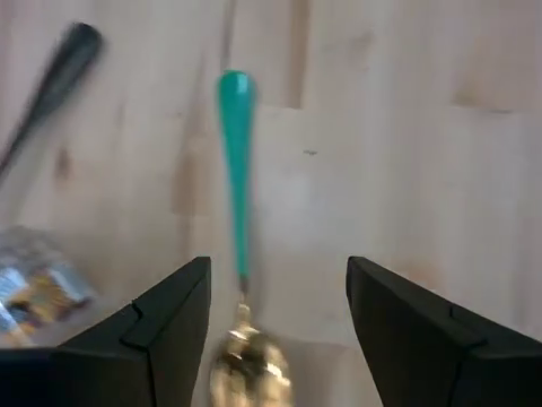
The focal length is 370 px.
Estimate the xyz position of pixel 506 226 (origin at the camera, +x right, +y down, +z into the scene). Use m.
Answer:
(0.134, 0.013, 0.216)

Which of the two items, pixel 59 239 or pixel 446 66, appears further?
pixel 446 66

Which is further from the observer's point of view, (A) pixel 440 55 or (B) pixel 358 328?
(A) pixel 440 55

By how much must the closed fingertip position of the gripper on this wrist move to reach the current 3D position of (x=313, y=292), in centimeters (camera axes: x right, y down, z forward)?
(1.9, 2.8, 9.2)

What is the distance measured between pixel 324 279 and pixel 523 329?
0.118 meters

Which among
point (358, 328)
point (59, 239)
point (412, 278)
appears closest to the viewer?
point (358, 328)

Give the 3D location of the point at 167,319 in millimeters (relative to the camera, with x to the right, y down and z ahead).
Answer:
(-19, 21, 66)

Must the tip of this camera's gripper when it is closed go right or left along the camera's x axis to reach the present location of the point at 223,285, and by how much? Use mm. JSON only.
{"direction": "left", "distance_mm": 30}

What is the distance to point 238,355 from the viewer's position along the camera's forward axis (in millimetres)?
191

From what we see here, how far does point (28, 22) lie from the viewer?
0.630ft

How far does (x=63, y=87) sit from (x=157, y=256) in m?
0.104

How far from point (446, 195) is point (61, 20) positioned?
236 millimetres

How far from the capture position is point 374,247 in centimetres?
20.7

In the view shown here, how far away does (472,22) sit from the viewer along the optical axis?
22.1cm

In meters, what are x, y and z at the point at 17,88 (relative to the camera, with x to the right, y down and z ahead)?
(-0.138, -0.062, 0.189)

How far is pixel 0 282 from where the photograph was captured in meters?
0.145

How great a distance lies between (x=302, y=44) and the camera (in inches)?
8.22

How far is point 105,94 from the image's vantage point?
7.67 inches

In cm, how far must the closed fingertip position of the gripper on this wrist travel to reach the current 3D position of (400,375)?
4.2

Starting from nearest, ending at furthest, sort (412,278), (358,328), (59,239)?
1. (358,328)
2. (59,239)
3. (412,278)

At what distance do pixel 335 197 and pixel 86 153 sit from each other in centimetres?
13.8

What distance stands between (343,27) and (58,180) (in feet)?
0.592

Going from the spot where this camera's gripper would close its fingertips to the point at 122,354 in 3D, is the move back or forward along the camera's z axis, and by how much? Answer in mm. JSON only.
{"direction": "back", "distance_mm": 57}

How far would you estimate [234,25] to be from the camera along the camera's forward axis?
0.673 ft

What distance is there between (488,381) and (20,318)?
16.5cm

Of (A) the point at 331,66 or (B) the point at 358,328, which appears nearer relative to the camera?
(B) the point at 358,328

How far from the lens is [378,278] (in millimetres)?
90
